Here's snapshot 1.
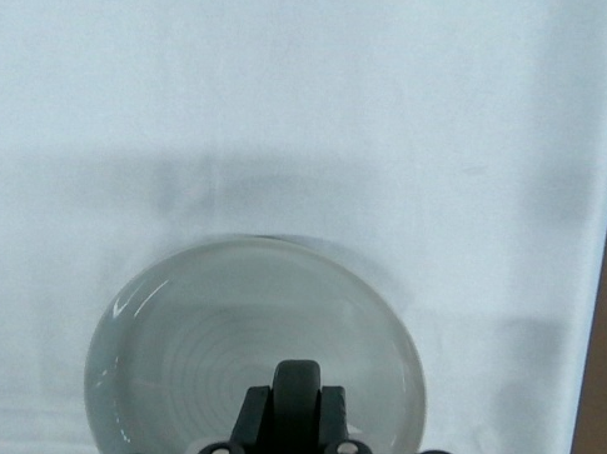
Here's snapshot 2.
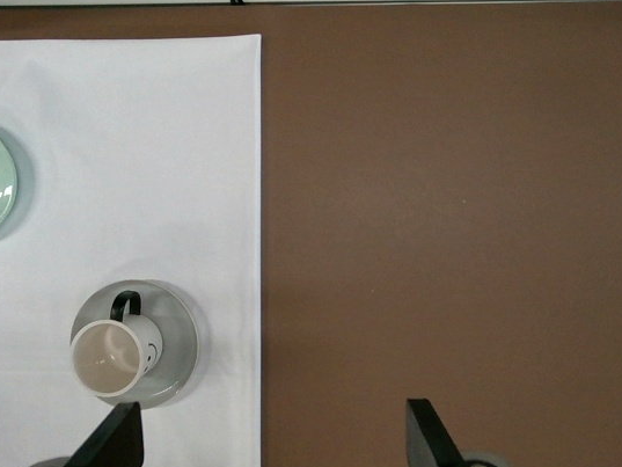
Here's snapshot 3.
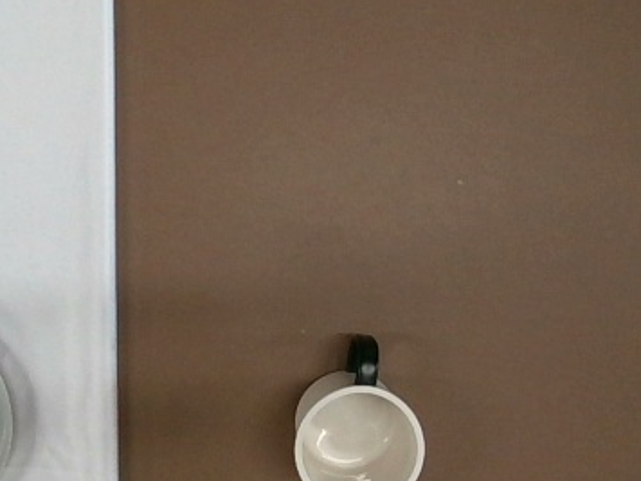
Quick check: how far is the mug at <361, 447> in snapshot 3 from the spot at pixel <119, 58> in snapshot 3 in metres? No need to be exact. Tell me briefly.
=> I'd say 0.38 meters.
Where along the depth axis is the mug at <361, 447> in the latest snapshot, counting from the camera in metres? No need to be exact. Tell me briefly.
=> 0.58 meters, roughly.
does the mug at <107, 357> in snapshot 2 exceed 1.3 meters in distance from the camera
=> No.
